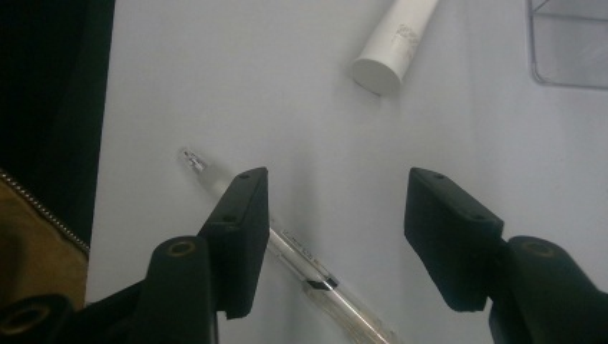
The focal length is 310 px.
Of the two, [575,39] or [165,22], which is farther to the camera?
[575,39]

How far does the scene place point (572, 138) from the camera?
0.18 metres

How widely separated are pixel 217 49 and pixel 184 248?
4.85 inches

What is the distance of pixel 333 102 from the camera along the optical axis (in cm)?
16.3

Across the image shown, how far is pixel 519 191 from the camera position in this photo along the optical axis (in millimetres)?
169

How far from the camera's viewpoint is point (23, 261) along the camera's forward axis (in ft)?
0.58

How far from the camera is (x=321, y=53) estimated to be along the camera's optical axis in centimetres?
16.6

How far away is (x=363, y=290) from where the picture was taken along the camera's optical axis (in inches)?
5.99

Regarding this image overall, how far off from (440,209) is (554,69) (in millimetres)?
163

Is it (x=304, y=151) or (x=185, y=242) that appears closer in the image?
(x=185, y=242)

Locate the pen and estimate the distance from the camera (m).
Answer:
(316,275), 0.151 m

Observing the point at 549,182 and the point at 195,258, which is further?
the point at 549,182

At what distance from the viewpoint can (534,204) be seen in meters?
0.17

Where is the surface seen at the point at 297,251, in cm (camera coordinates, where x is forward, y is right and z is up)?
(15.1, -0.3, -3.9)

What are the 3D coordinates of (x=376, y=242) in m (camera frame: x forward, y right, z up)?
(0.156, 0.036, -0.036)

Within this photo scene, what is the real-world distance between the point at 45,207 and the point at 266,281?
0.393ft

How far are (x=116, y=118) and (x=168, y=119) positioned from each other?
0.079 ft

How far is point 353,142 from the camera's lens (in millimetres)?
161
